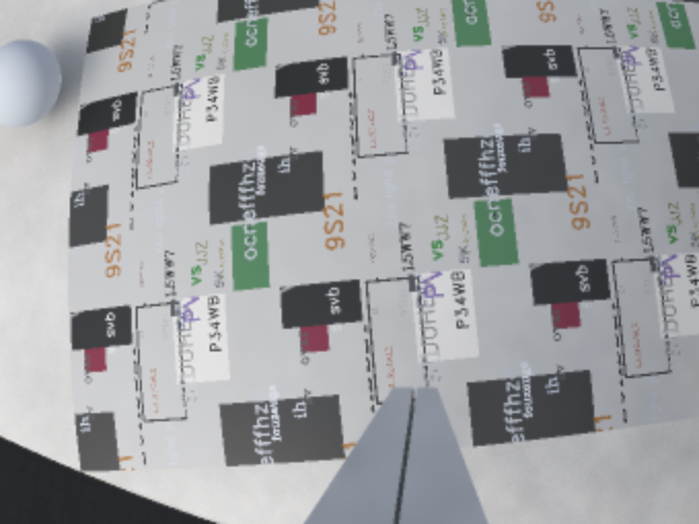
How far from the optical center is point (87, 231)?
0.242 metres

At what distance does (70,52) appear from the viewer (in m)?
0.262

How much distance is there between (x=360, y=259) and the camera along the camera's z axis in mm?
224

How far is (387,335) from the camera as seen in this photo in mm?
217

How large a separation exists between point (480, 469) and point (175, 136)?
18.2cm

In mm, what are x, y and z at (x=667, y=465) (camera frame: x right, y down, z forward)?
(121, 77, 194)

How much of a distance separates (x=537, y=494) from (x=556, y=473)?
0.010 metres

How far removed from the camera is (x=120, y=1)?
264 millimetres

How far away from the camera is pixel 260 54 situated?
0.246 meters

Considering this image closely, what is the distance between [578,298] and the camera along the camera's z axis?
0.211m

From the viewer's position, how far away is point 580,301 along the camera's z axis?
0.210 meters

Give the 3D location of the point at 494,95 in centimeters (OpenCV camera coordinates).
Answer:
(5.7, -6.9, 23.0)
